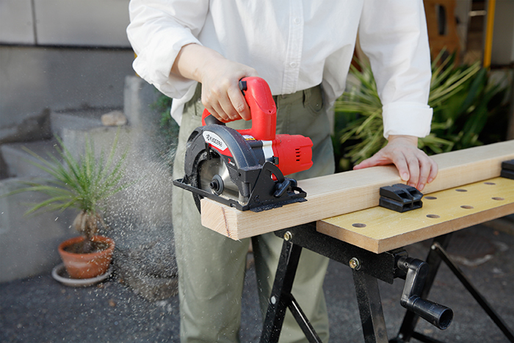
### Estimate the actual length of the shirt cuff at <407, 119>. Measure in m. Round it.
About 0.1m

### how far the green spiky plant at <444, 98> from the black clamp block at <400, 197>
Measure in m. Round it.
About 1.7m

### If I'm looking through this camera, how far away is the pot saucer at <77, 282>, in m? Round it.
About 1.8m

